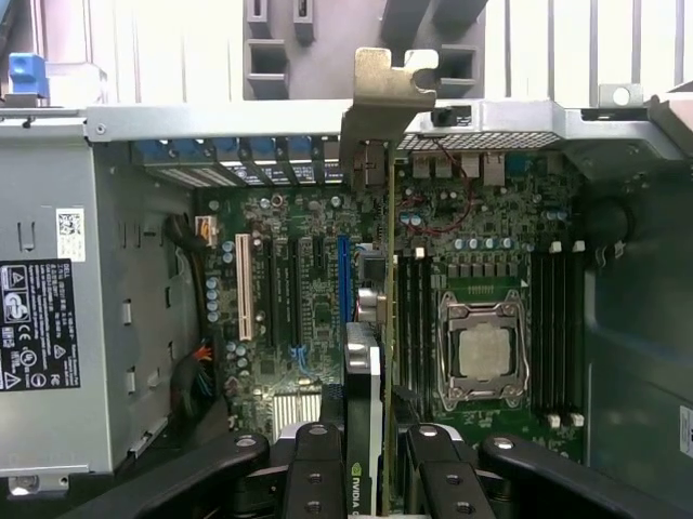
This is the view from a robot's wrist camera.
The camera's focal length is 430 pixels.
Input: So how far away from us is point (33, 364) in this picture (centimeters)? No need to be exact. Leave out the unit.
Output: 21
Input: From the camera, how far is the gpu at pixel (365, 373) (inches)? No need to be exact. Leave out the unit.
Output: 5
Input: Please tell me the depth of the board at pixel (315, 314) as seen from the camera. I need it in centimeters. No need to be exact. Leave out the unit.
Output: 36
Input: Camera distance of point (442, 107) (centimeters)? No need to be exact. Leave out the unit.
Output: 20
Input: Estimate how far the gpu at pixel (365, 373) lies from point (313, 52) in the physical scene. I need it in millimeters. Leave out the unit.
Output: 320
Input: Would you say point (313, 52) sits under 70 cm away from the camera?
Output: yes
